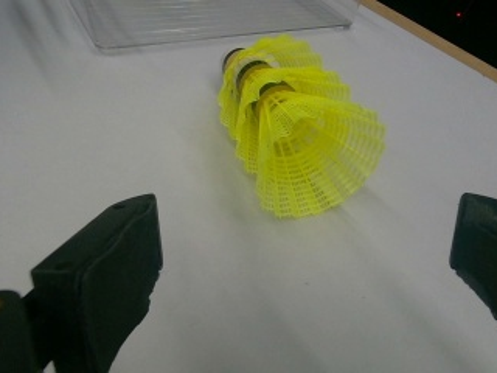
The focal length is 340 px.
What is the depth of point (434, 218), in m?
0.193
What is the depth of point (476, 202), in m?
0.084
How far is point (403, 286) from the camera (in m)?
0.159
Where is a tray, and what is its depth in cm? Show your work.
Pixel: (204, 19)
Opposite edges: (83, 26), (350, 26)
Apparent size = 350 - 83 = 267 px
Actual size: about 25.0 cm
Distance from the camera = focal length * actual size / apparent size = 340 * 25.0 / 267 = 31.8 cm
